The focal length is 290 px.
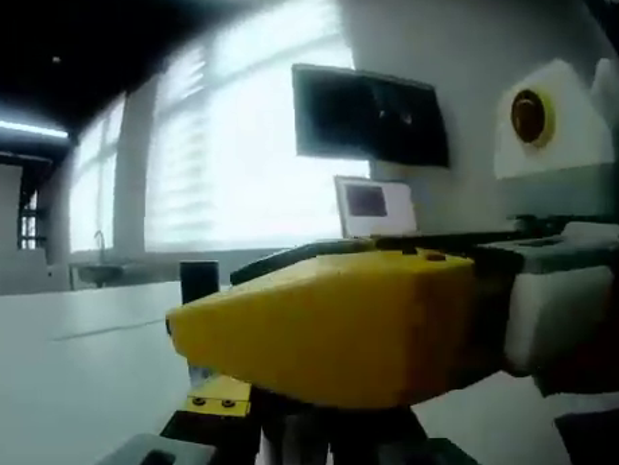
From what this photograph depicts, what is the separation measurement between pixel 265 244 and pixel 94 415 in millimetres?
1375

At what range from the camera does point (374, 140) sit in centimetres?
96.3

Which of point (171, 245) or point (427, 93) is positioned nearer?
point (427, 93)

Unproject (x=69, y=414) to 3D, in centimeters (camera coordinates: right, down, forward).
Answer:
(-19.3, 14.8, 13.3)

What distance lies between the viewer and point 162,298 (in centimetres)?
69.5

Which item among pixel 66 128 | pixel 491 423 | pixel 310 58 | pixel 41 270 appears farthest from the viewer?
pixel 66 128

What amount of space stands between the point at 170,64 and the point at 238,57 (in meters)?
0.877

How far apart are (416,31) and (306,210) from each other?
1132 millimetres

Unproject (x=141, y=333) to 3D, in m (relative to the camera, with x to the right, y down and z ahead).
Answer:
(-0.267, 0.161, 0.380)

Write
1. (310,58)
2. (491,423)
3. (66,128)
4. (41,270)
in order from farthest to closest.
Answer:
(66,128) > (310,58) > (41,270) > (491,423)

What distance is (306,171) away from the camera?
141.8cm

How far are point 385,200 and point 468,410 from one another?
94.3 centimetres

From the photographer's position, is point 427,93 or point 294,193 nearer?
point 427,93

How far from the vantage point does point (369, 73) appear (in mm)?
973

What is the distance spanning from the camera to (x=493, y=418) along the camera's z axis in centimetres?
14.9

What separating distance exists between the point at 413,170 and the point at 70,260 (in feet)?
12.853

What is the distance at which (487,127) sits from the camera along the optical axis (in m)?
0.986

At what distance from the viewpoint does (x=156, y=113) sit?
2.028m

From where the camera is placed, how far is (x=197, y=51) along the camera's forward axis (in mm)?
1857

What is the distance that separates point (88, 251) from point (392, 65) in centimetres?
331.3

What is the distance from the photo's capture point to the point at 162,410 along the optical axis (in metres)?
0.176

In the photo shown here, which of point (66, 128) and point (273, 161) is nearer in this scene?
point (273, 161)

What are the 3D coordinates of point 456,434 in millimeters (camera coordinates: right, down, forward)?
(108, 138, 143)
